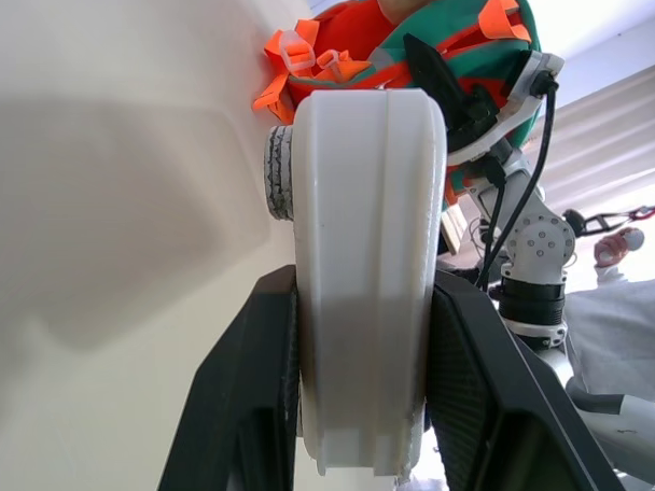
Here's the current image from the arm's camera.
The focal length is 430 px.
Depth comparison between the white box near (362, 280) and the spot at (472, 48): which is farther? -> The spot at (472, 48)
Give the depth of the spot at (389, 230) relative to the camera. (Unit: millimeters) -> About 75 mm
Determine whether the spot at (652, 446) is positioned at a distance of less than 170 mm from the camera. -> No
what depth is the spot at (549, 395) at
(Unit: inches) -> About 2.5 in
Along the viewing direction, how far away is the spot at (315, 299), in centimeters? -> About 7.8 cm
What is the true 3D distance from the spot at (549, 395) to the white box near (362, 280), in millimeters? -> About 34 mm
